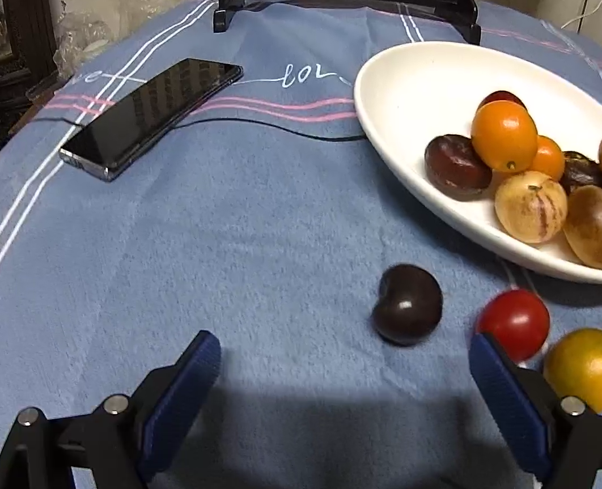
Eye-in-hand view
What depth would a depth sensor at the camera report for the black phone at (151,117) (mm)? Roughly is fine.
Roughly 227 mm
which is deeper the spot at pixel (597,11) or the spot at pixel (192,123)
The spot at pixel (597,11)
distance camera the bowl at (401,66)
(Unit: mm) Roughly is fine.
Roughly 240 mm
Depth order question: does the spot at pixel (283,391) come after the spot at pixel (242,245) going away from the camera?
No
